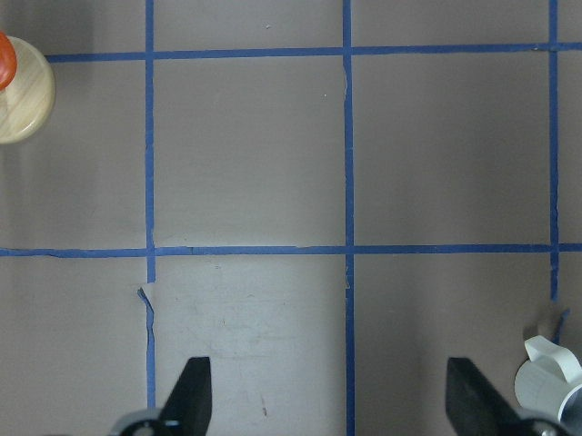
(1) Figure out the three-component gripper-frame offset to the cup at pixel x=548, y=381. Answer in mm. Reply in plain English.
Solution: Should be 249 mm to the right, 140 mm down and 262 mm forward.
